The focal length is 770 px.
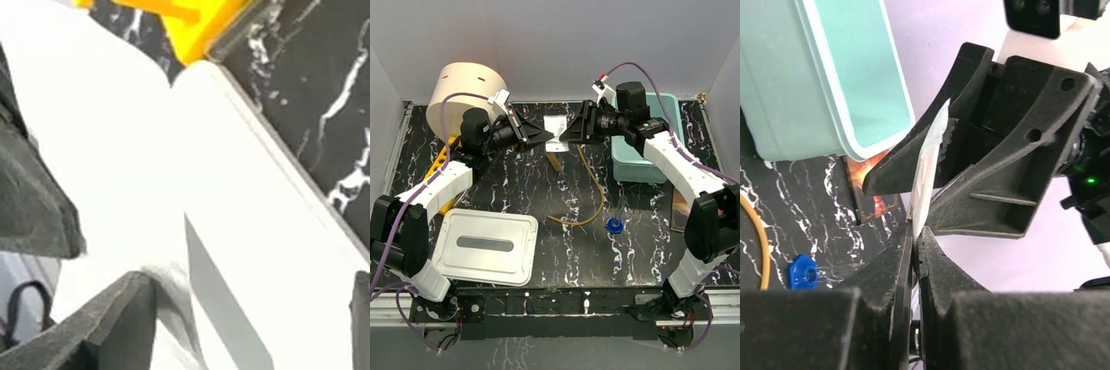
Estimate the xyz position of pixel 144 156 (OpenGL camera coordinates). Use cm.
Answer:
(-0.7, 0.5, -13.8)

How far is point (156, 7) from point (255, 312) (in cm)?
22.9

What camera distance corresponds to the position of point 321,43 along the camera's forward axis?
0.48 metres

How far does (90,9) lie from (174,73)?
0.17 metres

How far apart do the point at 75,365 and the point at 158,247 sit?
4.4 cm

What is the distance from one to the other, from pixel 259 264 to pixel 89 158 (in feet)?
1.17

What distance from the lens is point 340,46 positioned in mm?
463

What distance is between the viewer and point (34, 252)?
0.542 ft

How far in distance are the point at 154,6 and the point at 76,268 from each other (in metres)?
0.42

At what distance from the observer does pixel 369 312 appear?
11.4cm

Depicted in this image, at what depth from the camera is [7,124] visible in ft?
0.54

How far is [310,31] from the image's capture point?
1.593 feet

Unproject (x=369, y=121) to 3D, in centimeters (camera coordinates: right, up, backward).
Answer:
(10.8, 3.7, -43.9)

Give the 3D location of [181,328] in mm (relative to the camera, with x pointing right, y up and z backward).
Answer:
(0, -27, -145)

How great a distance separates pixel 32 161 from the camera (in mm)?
159

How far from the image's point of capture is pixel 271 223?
48.7 cm

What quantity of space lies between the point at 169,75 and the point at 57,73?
46.9 centimetres

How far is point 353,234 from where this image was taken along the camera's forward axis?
0.44 meters
